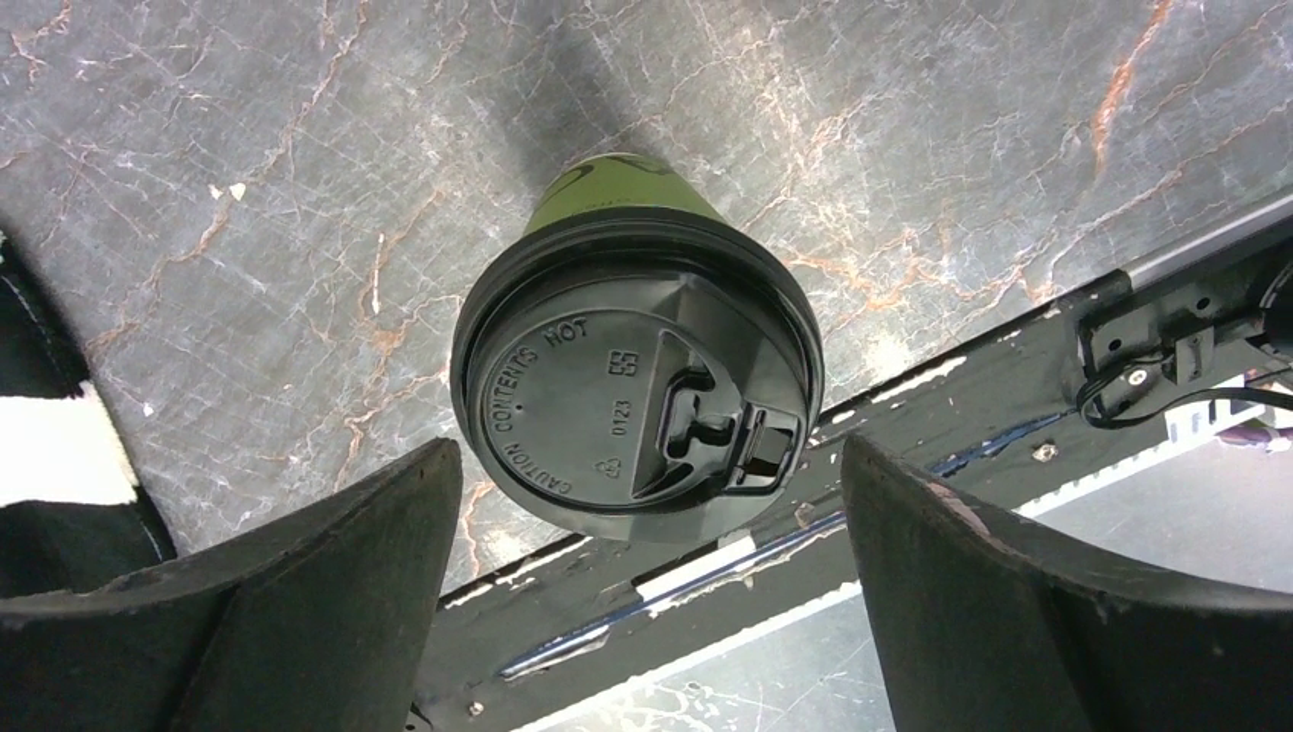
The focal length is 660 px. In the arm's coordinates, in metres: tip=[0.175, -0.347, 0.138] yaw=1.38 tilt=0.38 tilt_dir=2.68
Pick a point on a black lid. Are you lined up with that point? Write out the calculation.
Black lid: at (639, 342)
Going straight down, the gripper lands at: (645, 434)
Error right in the picture ~ -0.001 m
Error up in the picture ~ 0.025 m
Picture right, in the arm's axes = (cos(yaw), sin(yaw)) = (cos(1.38), sin(1.38)) = (0.190, 0.982)
Picture up, in the arm's axes = (-sin(yaw), cos(yaw)) = (-0.982, 0.190)
Move = error right * picture right + error up * picture up = -0.001 * (0.190, 0.982) + 0.025 * (-0.982, 0.190) = (-0.025, 0.004) m
New position = tip + move = (0.175, -0.347) + (-0.025, 0.004) = (0.150, -0.343) m
Distance to move = sqrt((-0.025)**2 + 0.004**2) = 0.025 m
Lined up (within 0.02 m)? 0.025 >= 0.02, so no
